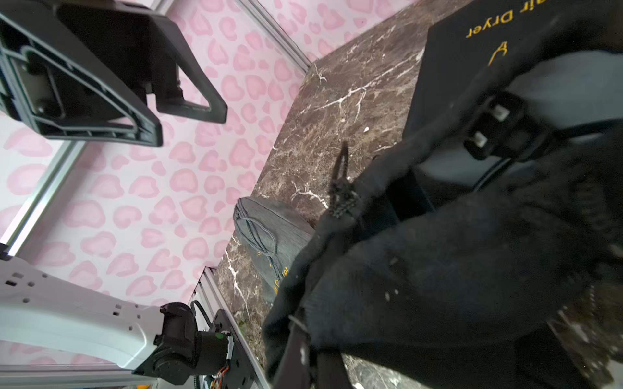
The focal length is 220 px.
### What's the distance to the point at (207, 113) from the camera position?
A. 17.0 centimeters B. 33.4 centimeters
A. 17.0 centimeters

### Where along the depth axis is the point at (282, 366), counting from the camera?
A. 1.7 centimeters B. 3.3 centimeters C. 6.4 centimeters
C. 6.4 centimeters

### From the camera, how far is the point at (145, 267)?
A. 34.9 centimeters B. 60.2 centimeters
B. 60.2 centimeters

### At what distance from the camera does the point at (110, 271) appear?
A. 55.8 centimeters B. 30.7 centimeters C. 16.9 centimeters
A. 55.8 centimeters

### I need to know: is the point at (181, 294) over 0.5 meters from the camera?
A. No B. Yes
B. Yes

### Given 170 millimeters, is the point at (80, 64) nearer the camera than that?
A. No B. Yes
B. Yes

